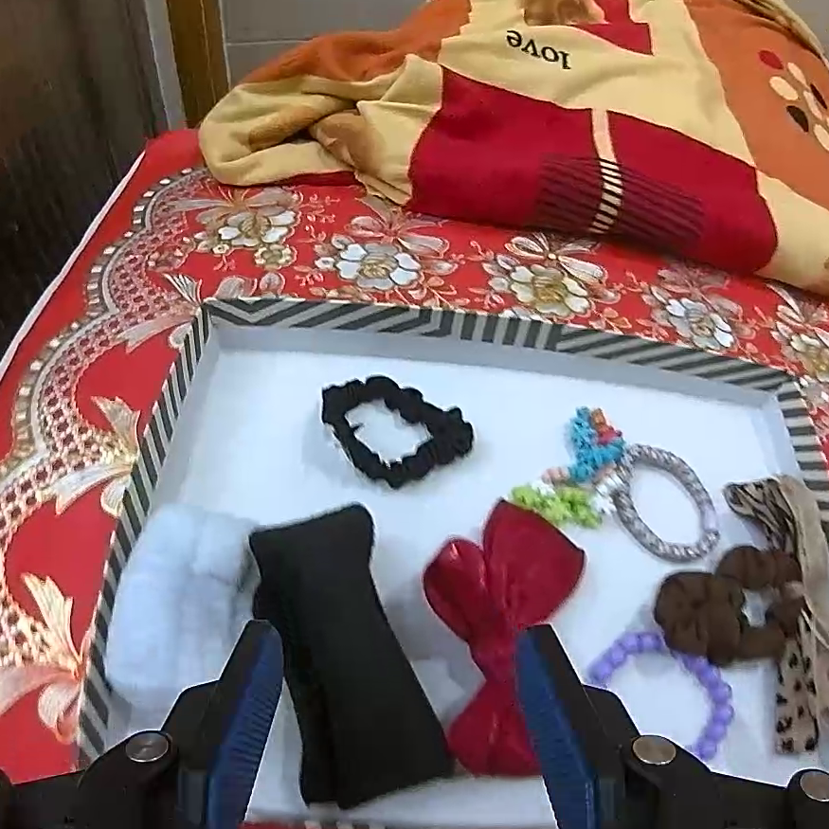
Side to side, the width of the black scrunchie near <448, 442> is about 7 cm.
Of the two, the black scrunchie near <448, 442> and the blanket near <595, 79>, the farther is the blanket.
